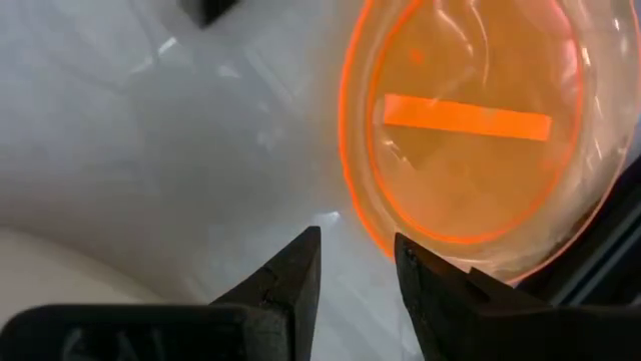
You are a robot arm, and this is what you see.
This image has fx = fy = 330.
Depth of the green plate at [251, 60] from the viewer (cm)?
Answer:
Not found
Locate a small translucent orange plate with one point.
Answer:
[471, 130]
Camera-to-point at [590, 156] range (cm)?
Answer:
Approximately 18.1 cm
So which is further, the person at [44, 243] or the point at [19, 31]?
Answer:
Person not found
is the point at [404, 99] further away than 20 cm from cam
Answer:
Nope
